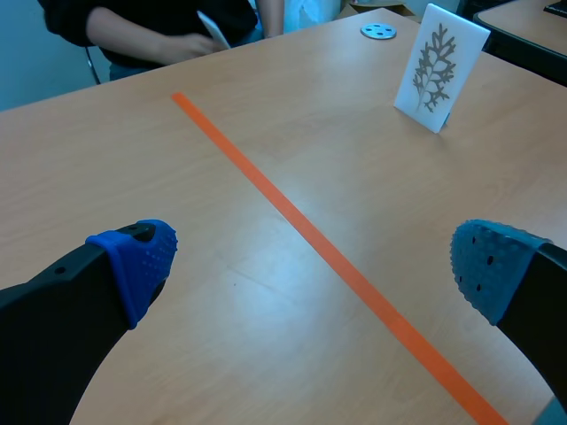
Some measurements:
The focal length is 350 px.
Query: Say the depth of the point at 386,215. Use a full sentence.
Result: From the viewpoint of this photo, the point at 386,215 is 40.8 cm away.
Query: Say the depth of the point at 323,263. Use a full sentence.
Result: From the viewpoint of this photo, the point at 323,263 is 36.1 cm away.
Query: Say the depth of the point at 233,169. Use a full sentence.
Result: From the viewpoint of this photo, the point at 233,169 is 44.6 cm away.
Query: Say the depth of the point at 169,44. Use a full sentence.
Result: From the viewpoint of this photo, the point at 169,44 is 73.9 cm away.
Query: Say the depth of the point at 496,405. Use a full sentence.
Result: From the viewpoint of this photo, the point at 496,405 is 28.0 cm away.
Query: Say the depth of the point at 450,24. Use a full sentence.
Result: From the viewpoint of this photo, the point at 450,24 is 43.2 cm away.
